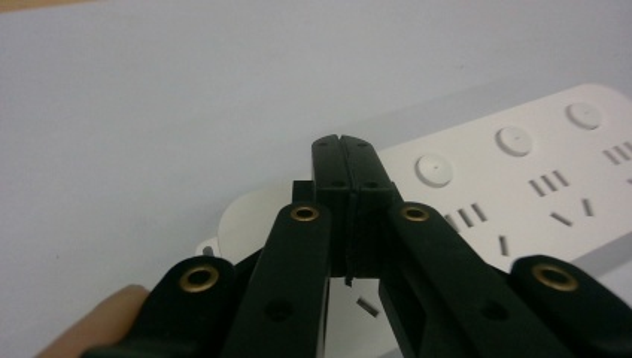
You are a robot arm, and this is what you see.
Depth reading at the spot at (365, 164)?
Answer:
3.7 inches
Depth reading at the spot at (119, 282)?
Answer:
5.2 inches
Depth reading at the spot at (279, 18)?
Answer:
9.1 inches
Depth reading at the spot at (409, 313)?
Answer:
2.8 inches
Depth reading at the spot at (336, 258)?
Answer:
3.4 inches
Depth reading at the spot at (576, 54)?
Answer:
8.9 inches
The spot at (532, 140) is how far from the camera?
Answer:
5.7 inches
